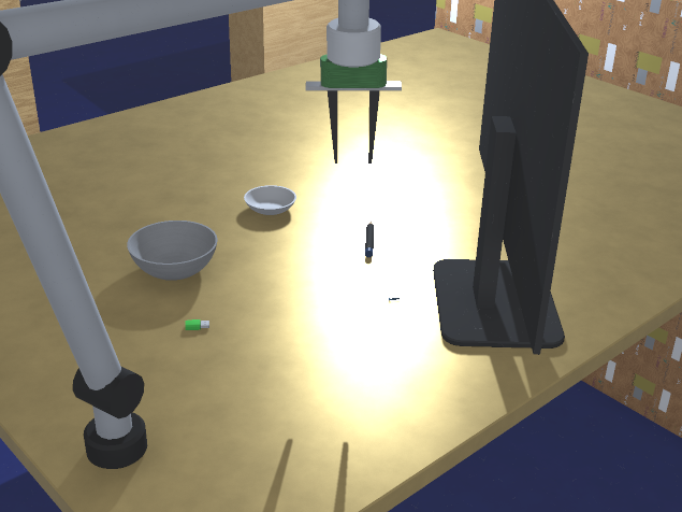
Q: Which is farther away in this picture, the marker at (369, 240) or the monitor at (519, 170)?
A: The marker.
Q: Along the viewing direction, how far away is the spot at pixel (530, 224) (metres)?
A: 1.08 m.
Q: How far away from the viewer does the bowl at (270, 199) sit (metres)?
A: 1.61 m.
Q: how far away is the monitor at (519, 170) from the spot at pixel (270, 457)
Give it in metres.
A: 0.47 m.
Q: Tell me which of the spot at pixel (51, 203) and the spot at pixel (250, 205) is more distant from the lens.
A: The spot at pixel (250, 205).
